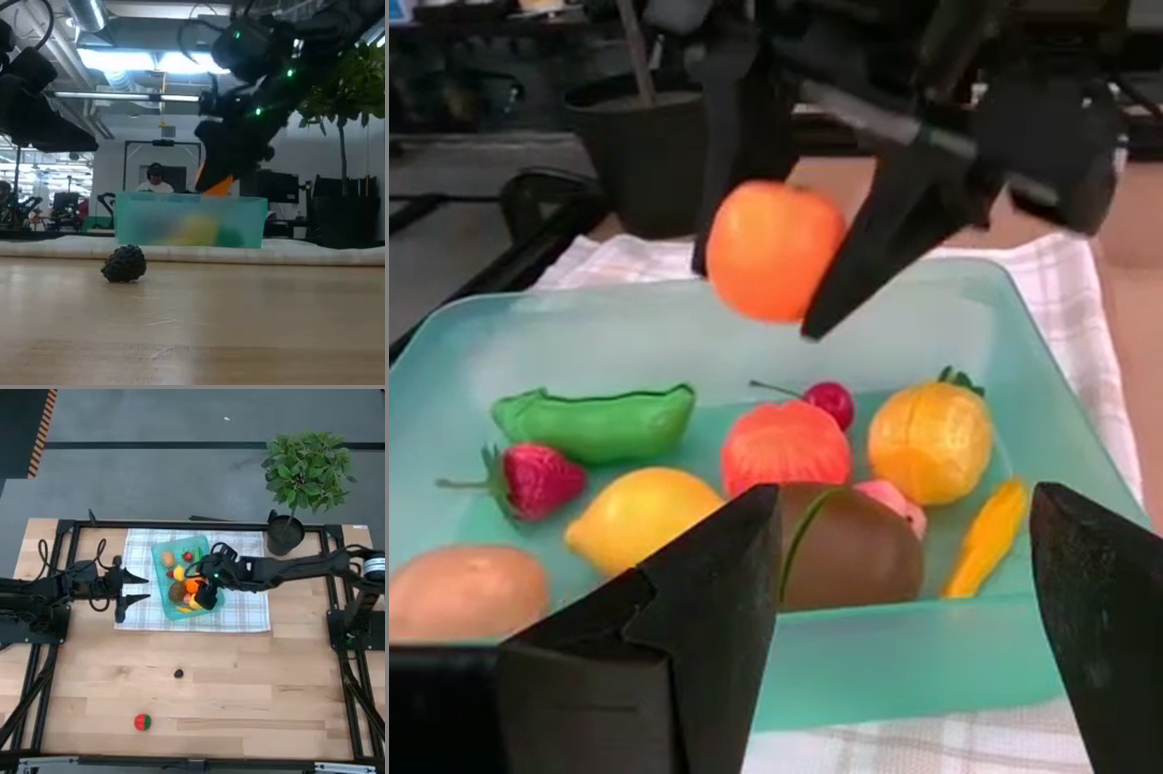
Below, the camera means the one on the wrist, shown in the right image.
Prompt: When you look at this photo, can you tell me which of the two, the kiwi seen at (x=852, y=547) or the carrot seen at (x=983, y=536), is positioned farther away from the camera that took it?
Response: carrot

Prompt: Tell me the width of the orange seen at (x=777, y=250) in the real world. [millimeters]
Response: 43

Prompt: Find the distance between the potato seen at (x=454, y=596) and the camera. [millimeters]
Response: 214

